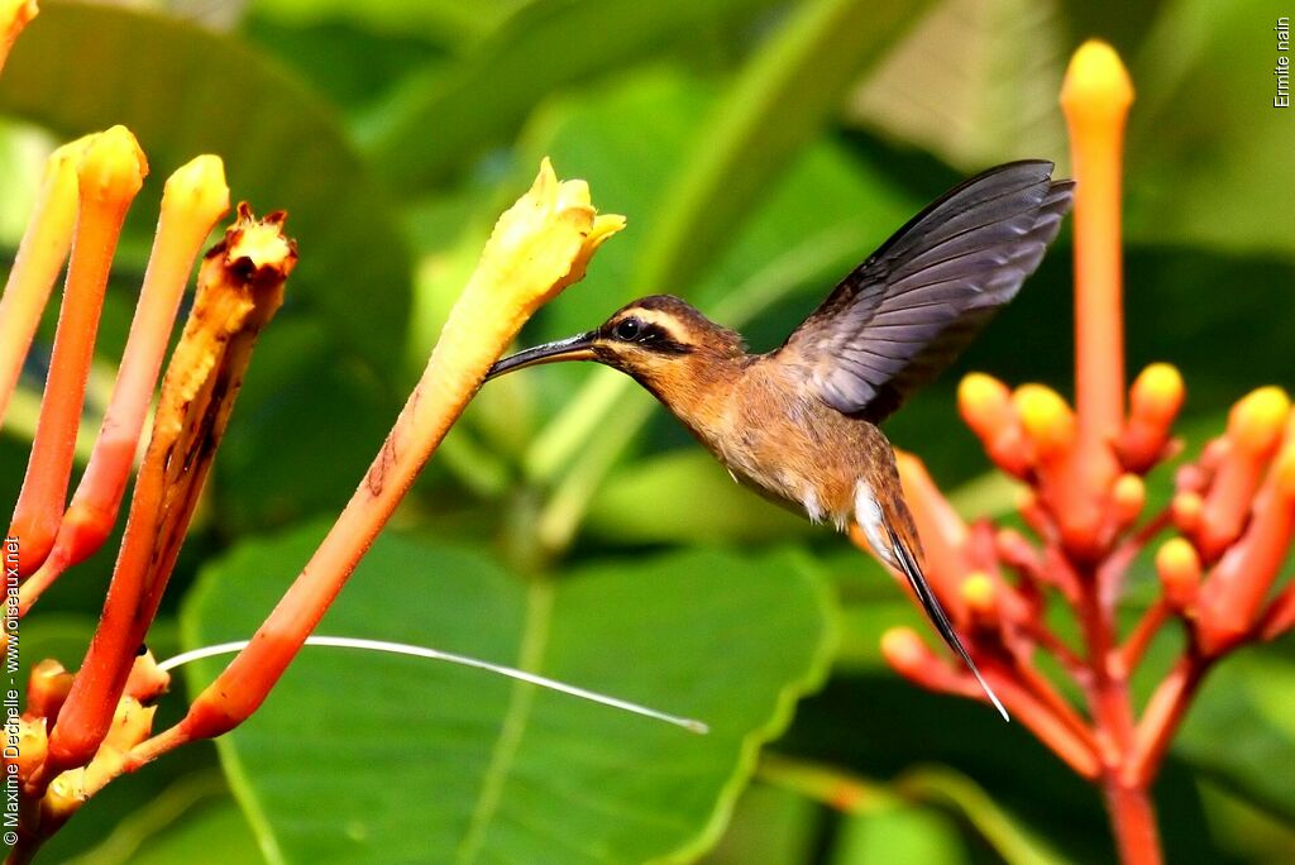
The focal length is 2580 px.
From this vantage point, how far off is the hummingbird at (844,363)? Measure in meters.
0.421 m

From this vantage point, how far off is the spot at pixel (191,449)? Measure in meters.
0.286 m

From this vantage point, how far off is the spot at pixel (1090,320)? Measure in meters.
0.412 m

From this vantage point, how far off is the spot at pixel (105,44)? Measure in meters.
0.438 m

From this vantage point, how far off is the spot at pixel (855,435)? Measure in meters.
0.428 m

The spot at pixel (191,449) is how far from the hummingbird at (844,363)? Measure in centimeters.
15.9 cm

